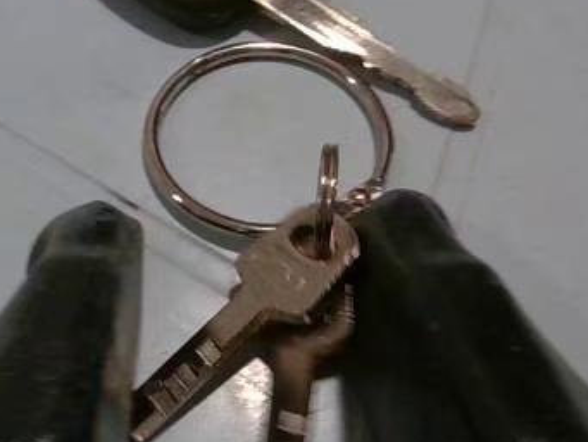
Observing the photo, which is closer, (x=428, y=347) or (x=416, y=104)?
(x=428, y=347)

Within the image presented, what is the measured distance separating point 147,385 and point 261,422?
2.0cm

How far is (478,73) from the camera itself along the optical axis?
0.132 metres

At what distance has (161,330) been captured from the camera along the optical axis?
10.0 cm

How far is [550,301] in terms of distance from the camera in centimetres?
11.3

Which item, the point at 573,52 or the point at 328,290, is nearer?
the point at 328,290

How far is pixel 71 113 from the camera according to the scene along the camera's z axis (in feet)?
0.392

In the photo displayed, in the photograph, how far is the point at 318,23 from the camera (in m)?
0.127

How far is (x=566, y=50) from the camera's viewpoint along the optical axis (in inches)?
5.38

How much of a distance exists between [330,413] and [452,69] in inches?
2.69

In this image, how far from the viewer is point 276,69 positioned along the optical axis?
0.129 metres

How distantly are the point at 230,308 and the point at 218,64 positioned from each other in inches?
2.10

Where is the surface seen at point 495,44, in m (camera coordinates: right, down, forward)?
(0.037, -0.033, 0.135)

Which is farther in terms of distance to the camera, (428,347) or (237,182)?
(237,182)

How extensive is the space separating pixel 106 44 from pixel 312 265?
6.3cm

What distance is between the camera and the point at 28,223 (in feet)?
0.357

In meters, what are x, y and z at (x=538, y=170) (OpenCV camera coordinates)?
(0.041, -0.009, 0.125)
